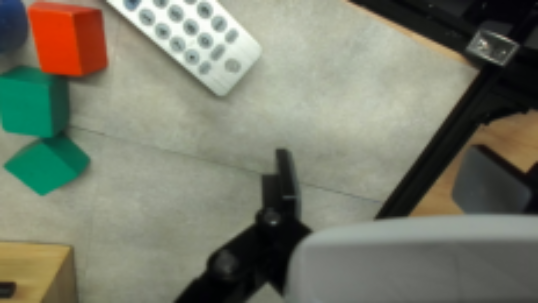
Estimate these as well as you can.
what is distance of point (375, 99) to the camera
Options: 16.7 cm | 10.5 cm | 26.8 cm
26.8 cm
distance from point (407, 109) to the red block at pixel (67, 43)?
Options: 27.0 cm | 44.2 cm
27.0 cm
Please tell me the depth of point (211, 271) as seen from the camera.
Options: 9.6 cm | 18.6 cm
9.6 cm
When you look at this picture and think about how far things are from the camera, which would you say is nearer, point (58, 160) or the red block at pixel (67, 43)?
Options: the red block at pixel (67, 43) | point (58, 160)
the red block at pixel (67, 43)
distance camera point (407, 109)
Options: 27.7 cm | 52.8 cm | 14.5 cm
27.7 cm
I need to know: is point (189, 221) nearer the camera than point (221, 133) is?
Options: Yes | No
No
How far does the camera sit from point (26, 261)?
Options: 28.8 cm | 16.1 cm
28.8 cm
